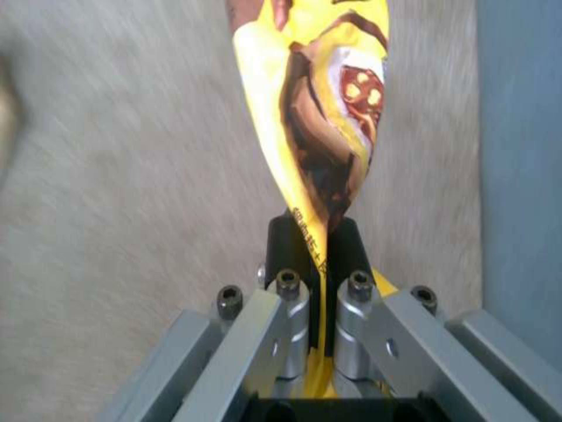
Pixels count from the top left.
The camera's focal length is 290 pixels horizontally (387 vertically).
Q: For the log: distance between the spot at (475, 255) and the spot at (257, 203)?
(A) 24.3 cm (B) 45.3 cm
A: A
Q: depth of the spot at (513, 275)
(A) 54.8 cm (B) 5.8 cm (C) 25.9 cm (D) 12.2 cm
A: C
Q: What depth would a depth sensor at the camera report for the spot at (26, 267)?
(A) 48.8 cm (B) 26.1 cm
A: B
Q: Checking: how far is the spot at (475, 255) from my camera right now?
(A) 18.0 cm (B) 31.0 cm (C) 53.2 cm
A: B
